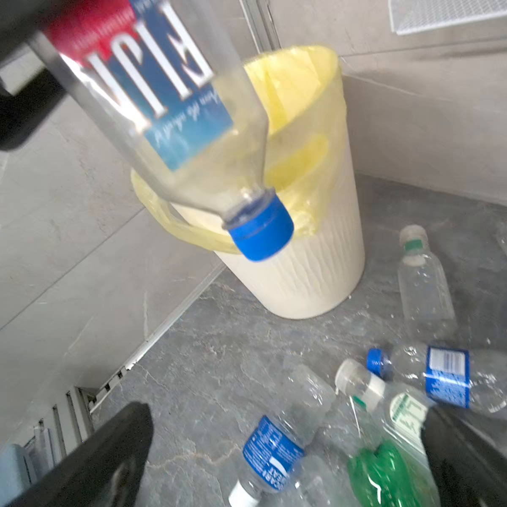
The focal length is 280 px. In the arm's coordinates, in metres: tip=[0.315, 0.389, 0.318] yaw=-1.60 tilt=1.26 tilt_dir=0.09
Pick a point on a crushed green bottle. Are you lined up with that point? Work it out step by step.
Crushed green bottle: pixel (381, 481)
Going straight down, the gripper lands at: (379, 504)
Error right in the image ≈ 0.010 m
Error up in the image ≈ 0.012 m
Image right, in the arm's axes = (cos(yaw), sin(yaw)) = (cos(-1.60), sin(-1.60)) = (-0.029, -1.000)
Image up, in the arm's axes = (-sin(yaw), cos(yaw)) = (1.000, -0.029)
Move = error right × image right + error up × image up = 0.010 × (-0.029, -1.000) + 0.012 × (1.000, -0.029) = (0.012, -0.010) m
Target = tip + move = (0.315, 0.389) + (0.012, -0.010) = (0.327, 0.379) m
Length of the move = √(0.012² + (-0.010)²) = 0.016 m
Lined up (within 0.02 m)? 0.016 < 0.02, so yes
